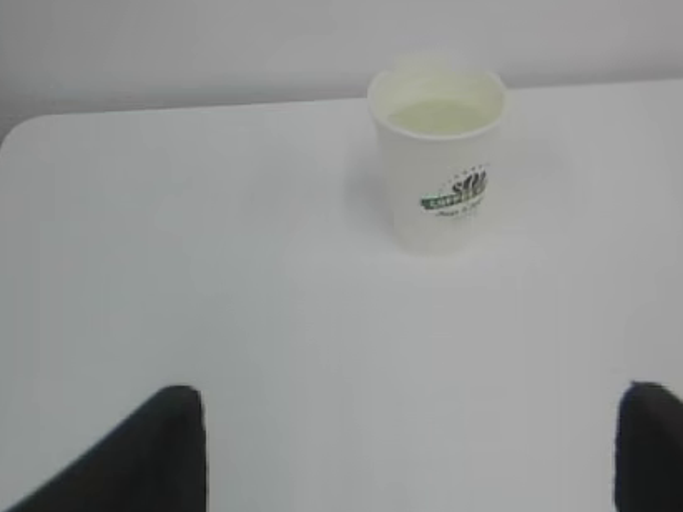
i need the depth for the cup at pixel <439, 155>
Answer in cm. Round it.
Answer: ~47 centimetres
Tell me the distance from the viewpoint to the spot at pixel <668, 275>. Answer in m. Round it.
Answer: ~0.52 metres
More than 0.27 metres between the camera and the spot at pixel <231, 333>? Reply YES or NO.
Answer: YES
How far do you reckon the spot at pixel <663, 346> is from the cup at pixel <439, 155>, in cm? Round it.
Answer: ~18 centimetres
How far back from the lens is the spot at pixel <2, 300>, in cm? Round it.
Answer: ~55 centimetres
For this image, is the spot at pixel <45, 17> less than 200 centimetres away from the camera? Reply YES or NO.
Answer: YES
